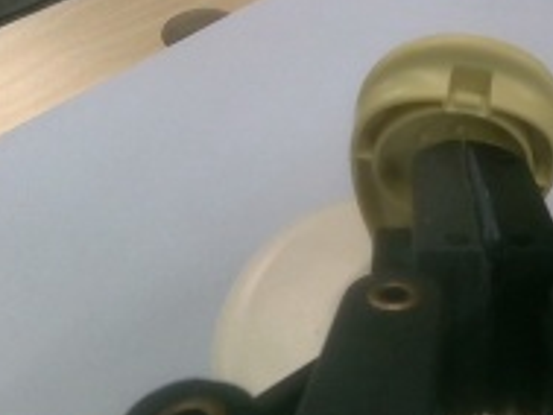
> How far does the camera sit from the pale yellow round cap at pixel 460,103, in centimeters? Tell me briefly.
Depth: 9.5 centimeters.
> Please compute the straight-line distance between the pale yellow round cap at pixel 460,103 and the surface at 98,147. Answer in centimeters. Tell me briefly.
24.4 centimeters
> How far does the surface at 285,121 sit from the surface at 115,343, in centimeters? Tell me briefly.
About 13.1 centimeters, straight-line.
> distance camera the surface at 4,115
Answer in centimeters. Tell me briefly.
Roughly 35.8 centimeters.
> distance from camera to the surface at 98,147, in centimeters? Tell me briefly.
I'd estimate 31.3 centimeters.
